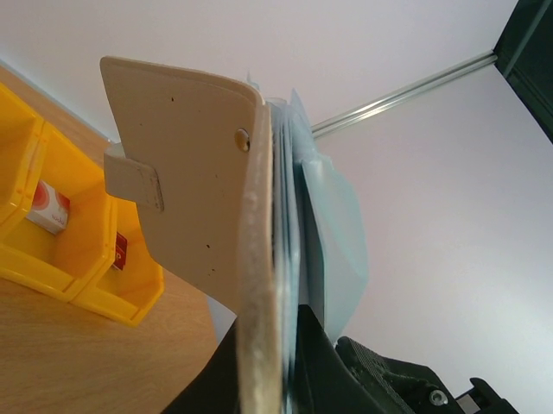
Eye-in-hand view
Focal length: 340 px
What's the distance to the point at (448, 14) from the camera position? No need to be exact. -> 727 mm
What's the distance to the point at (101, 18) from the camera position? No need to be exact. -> 501 mm
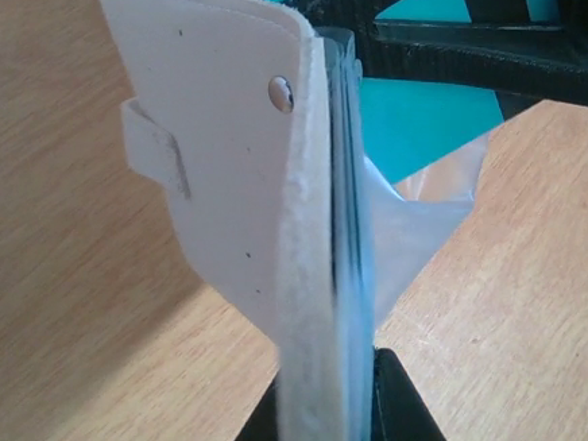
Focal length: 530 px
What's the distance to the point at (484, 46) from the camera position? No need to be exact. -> 98 mm
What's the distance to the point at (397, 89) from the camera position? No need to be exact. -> 108 mm
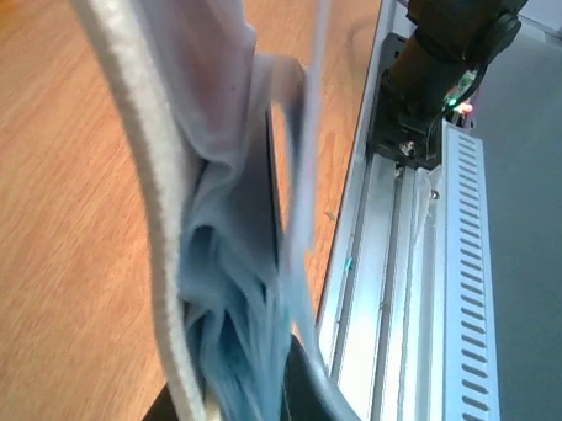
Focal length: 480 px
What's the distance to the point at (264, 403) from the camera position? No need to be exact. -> 71 mm
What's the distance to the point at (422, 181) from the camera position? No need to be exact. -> 438 mm
